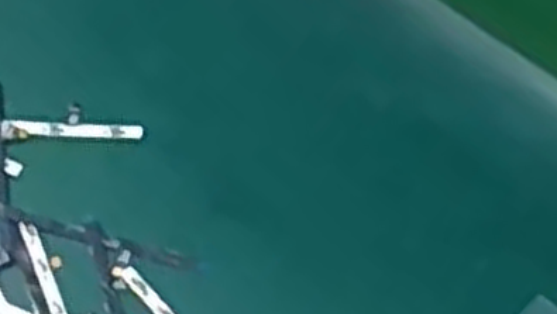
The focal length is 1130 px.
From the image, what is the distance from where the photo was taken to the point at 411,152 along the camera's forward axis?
1.115 feet

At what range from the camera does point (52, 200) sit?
0.33 meters

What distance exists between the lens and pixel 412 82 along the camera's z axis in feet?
1.15

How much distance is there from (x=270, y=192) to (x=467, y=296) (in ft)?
0.21

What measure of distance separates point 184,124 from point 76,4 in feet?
0.19

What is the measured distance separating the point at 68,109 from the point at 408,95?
0.10m

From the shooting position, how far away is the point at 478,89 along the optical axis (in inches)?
13.74

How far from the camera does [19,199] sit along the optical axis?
327 millimetres

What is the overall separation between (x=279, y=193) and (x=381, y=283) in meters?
0.04

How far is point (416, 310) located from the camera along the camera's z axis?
315 mm

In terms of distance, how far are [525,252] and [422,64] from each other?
2.69 inches

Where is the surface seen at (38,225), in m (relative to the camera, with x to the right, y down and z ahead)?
(-0.069, 0.020, 0.321)

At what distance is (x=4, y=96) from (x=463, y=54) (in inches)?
5.61

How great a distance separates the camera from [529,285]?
1.047ft

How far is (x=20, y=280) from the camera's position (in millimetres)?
313

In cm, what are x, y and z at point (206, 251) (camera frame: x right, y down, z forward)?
(-2.1, 2.7, 32.1)

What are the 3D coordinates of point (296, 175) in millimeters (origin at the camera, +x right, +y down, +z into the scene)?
(5, 5, 336)

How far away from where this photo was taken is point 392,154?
34.0cm
